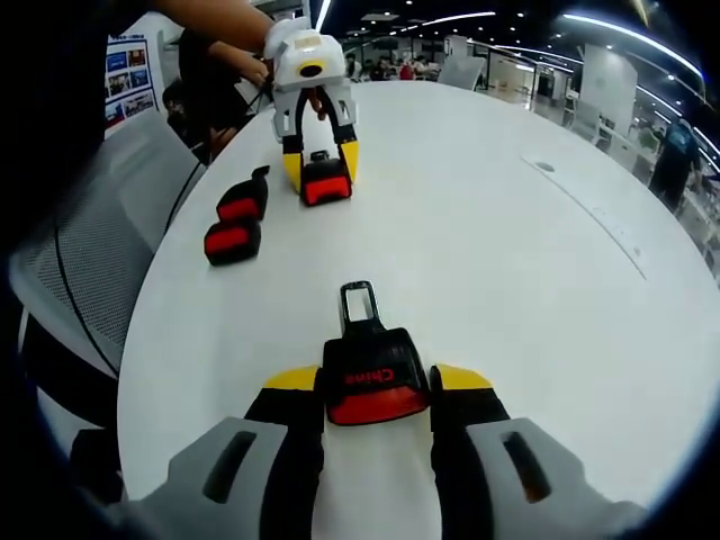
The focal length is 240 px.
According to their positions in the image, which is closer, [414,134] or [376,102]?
[414,134]

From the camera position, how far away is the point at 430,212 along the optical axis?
0.755ft

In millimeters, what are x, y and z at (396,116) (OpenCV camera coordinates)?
(71, -370, 513)

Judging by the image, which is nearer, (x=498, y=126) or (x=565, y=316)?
(x=565, y=316)

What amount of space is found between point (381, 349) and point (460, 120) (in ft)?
1.92

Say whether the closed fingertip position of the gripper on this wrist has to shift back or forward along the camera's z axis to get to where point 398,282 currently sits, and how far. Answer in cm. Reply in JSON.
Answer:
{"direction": "forward", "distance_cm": 5.0}

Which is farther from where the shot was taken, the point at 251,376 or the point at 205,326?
the point at 205,326

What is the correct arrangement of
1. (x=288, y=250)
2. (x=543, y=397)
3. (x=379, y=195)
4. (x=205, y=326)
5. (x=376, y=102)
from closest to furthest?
(x=543, y=397)
(x=205, y=326)
(x=288, y=250)
(x=379, y=195)
(x=376, y=102)

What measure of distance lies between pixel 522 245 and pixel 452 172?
0.15 meters

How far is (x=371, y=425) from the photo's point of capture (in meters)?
0.11

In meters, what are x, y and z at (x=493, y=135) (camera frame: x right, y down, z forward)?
(0.272, -0.279, 0.411)

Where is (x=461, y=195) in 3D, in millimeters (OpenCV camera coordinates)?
(107, -78, 249)

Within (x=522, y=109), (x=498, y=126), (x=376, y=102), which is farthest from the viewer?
(x=522, y=109)

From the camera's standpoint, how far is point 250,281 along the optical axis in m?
0.19

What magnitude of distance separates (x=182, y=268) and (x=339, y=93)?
0.27 m

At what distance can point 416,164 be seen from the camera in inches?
12.06

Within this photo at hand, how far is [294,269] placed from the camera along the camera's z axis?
192mm

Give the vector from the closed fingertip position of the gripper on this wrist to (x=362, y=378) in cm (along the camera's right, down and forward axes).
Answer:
(-0.7, -0.8, -2.4)

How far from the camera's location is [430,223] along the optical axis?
219 mm

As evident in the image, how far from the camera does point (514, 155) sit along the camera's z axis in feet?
1.10

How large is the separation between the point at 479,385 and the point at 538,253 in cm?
16.4

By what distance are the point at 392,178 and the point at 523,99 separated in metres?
6.03

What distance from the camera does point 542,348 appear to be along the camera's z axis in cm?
12.5

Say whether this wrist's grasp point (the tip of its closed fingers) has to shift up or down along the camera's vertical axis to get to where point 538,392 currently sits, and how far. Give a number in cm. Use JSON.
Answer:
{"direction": "down", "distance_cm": 2.1}

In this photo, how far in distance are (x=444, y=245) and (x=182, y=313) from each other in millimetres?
248

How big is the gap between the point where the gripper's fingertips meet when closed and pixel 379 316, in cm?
4.1

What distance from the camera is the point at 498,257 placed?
184 mm
